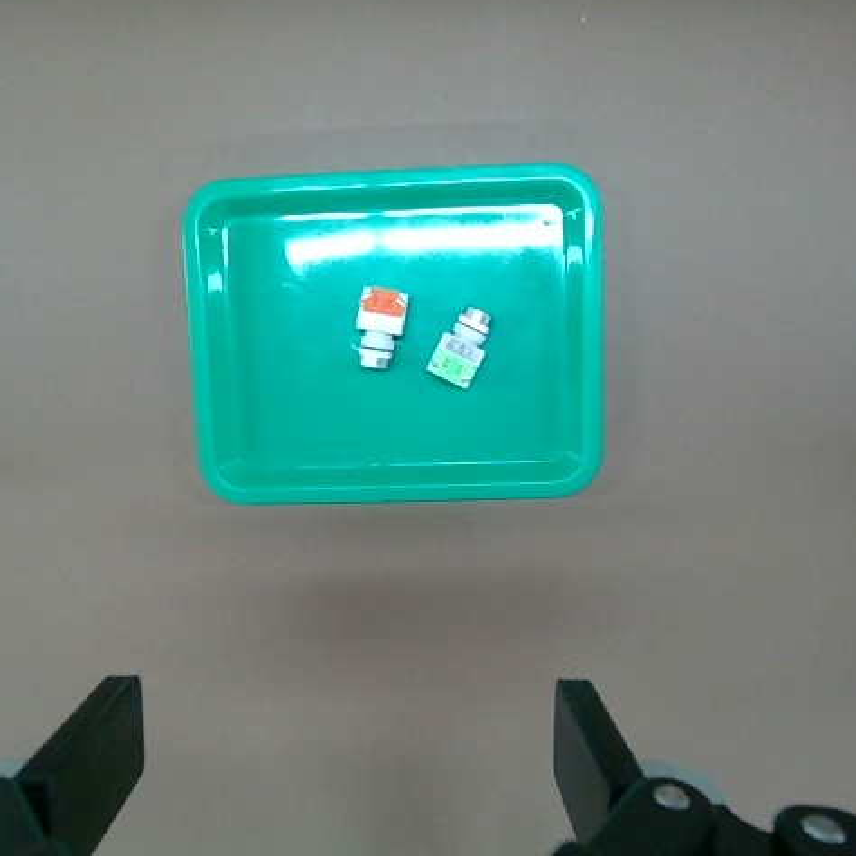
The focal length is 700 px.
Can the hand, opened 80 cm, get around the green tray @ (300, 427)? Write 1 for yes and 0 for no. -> 1
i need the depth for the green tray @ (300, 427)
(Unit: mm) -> 601 mm
